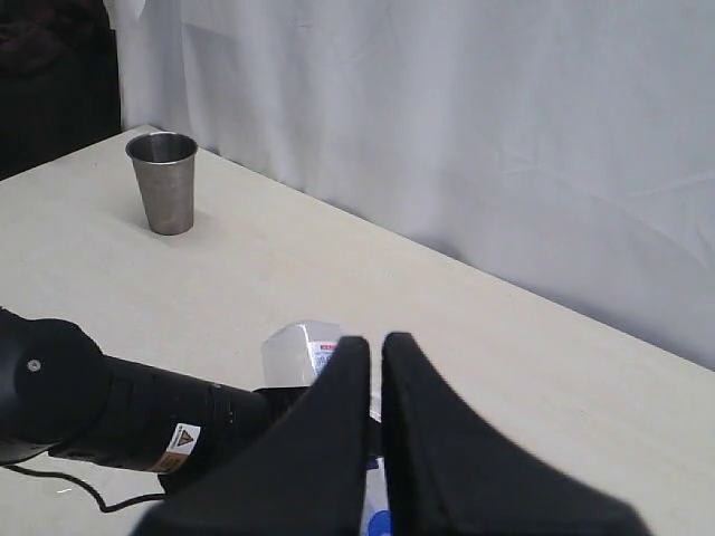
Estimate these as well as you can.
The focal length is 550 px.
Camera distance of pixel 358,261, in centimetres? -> Roughly 78.7 cm.
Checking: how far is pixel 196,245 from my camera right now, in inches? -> 30.3 in, roughly.
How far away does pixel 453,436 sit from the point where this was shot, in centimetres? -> I'd estimate 7.5 cm.
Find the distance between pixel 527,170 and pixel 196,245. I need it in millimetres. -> ~459 mm
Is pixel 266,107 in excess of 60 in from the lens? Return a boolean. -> false
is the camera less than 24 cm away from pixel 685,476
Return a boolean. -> false
